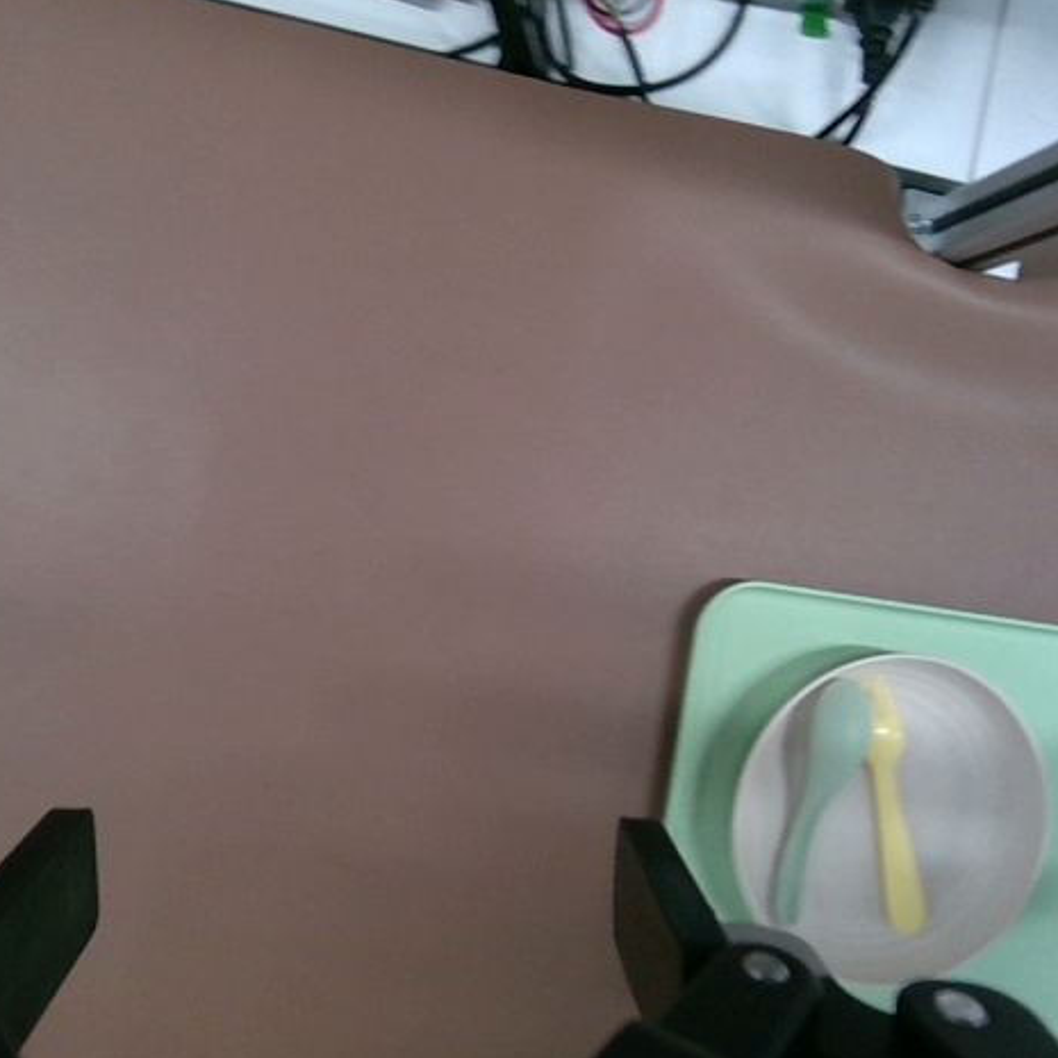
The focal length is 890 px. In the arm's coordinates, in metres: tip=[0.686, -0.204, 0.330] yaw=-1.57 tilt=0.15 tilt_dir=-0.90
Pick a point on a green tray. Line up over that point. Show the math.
Green tray: pixel (765, 638)
Where the gripper would land: (323, 650)
Offset right in the picture ≈ 0.258 m
Offset up in the picture ≈ 0.000 m
Picture right, in the arm's axes = (cos(yaw), sin(yaw)) = (cos(-1.57), sin(-1.57)) = (0.001, -1.000)
Picture up, in the arm's axes = (-sin(yaw), cos(yaw)) = (1.000, 0.001)
Move = offset right × picture right + offset up × picture up = 0.258 × (0.001, -1.000) + 0.000 × (1.000, 0.001) = (0.000, -0.258) m
New position = tip + move = (0.686, -0.204) + (0.000, -0.258) = (0.686, -0.462) m
Distance to move = √(0.000² + (-0.258)²) = 0.258 m
Lined up before the move (within 0.02 m)? 0.258 ≥ 0.02, so no
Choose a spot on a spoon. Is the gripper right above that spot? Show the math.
Spoon: pixel (838, 740)
Where the gripper would land: (323, 650)
Offset right in the picture ≈ 0.292 m
Offset up in the picture ≈ -0.057 m
Picture right, in the arm's axes = (cos(yaw), sin(yaw)) = (cos(-1.57), sin(-1.57)) = (0.001, -1.000)
Picture up, in the arm's axes = (-sin(yaw), cos(yaw)) = (1.000, 0.001)
Move = offset right × picture right + offset up × picture up = 0.292 × (0.001, -1.000) + (-0.057) × (1.000, 0.001) = (-0.057, -0.292) m
New position = tip + move = (0.686, -0.204) + (-0.057, -0.292) = (0.629, -0.496) m
Distance to move = √((-0.057)² + (-0.292)²) = 0.298 m
Lined up (within 0.02 m)? 0.298 ≥ 0.02, so no
